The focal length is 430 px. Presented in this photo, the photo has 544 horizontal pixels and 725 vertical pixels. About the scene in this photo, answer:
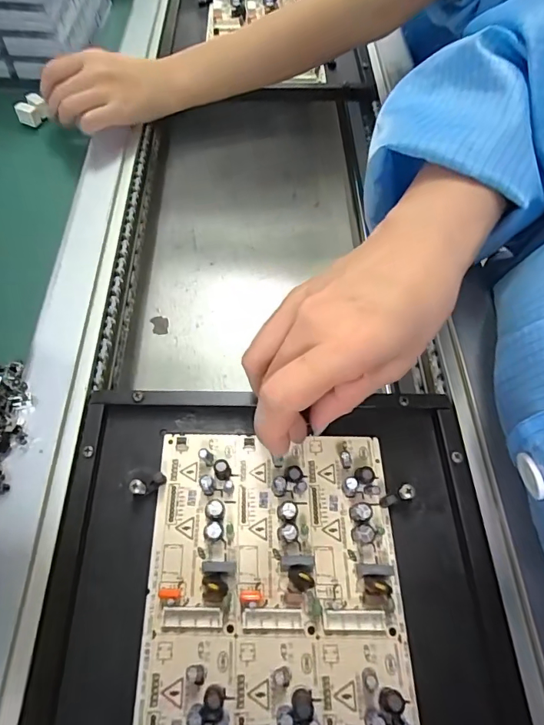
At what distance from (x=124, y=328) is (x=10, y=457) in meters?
0.131

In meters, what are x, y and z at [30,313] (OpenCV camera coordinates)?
(-0.184, -0.039, 0.314)

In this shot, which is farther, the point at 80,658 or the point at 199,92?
the point at 199,92

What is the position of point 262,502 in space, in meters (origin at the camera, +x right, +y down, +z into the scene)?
(-0.007, 0.081, 0.267)

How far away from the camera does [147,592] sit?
0.242 meters

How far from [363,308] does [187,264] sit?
0.306 m

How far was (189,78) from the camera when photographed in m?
0.370

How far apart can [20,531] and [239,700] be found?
144mm

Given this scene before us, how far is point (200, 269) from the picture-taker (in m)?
0.465

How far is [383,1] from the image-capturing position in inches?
13.78

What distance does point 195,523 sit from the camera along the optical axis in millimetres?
259

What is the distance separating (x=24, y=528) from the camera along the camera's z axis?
245 millimetres

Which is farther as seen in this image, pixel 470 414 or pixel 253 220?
pixel 253 220

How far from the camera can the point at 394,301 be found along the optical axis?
206mm

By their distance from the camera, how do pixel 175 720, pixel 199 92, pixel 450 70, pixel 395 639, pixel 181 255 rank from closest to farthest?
1. pixel 175 720
2. pixel 395 639
3. pixel 450 70
4. pixel 199 92
5. pixel 181 255

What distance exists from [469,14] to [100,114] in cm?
32.3

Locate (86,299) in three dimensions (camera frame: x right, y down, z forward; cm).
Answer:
(-13.9, -4.8, 31.0)

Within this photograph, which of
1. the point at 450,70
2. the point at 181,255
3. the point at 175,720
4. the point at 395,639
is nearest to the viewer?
the point at 175,720

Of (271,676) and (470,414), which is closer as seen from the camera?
(271,676)

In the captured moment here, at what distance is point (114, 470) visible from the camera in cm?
26.6

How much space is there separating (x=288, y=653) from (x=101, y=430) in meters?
0.159

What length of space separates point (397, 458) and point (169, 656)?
0.549 ft

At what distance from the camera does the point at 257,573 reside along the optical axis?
0.821 feet
